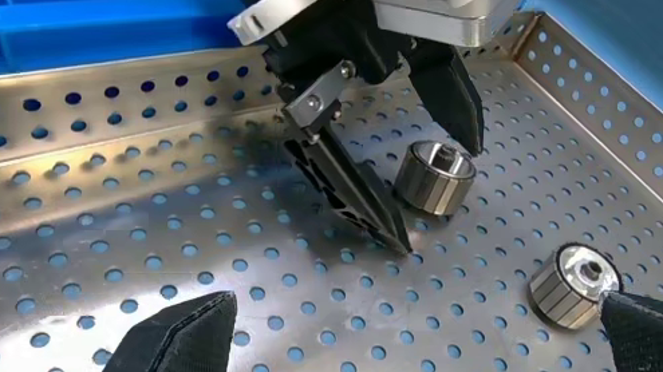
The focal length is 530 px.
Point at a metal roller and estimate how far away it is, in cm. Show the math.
Pixel: (567, 288)
Opposite edges: (545, 316), (600, 255)
Span in pixels = √((600 - 545)² + (316 - 255)²) = 82 px
Physical span ≈ 3.8 cm
Distance = focal length × physical span / span in pixels = 530 × 3.8 / 82 = 24.6 cm
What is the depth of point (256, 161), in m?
0.25
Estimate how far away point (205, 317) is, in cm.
8.6
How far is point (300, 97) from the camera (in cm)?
18.3
